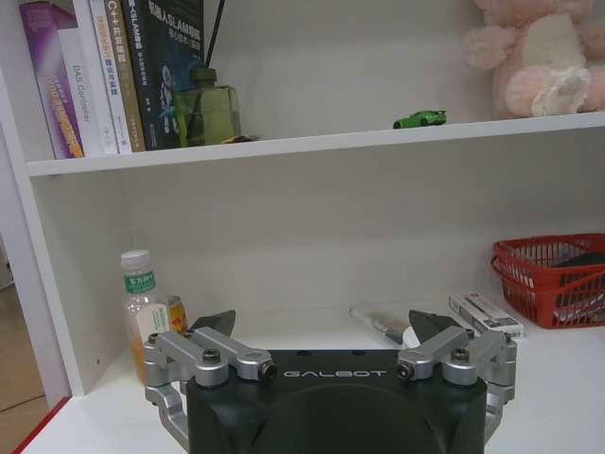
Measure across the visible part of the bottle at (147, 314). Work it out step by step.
Real size ≈ 6.2 cm
Edges: (124, 319), (167, 311)
Apparent size = sqrt((167 - 124)^2 + (319 - 311)^2) = 44 px
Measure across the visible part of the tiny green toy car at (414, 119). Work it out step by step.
Real size ≈ 7.4 cm
Edges: (395, 121), (445, 116)
Apparent size = sqrt((445 - 395)^2 + (121 - 116)^2) = 50 px
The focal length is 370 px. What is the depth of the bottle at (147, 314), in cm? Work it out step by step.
Distance = focal length * real size / apparent size = 370 * 6.2 / 44 = 52.1 cm
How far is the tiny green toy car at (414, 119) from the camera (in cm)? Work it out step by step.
Distance = focal length * real size / apparent size = 370 * 7.4 / 50 = 54.8 cm
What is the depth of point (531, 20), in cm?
57.2
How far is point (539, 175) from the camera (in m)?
0.721
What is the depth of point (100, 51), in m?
0.493
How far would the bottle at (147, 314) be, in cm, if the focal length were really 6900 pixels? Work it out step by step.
Distance = focal length * real size / apparent size = 6900 * 6.2 / 44 = 972.3 cm
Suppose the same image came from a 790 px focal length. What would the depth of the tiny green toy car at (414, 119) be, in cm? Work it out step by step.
Distance = focal length * real size / apparent size = 790 * 7.4 / 50 = 116.9 cm
